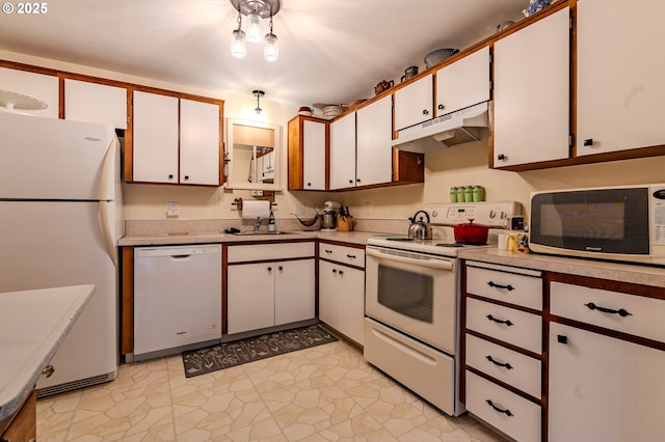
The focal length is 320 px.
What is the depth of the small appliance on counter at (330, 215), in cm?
350.4
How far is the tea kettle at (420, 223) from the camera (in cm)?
230.3
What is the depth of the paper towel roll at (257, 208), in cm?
324.0
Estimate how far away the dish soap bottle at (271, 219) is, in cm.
334.6
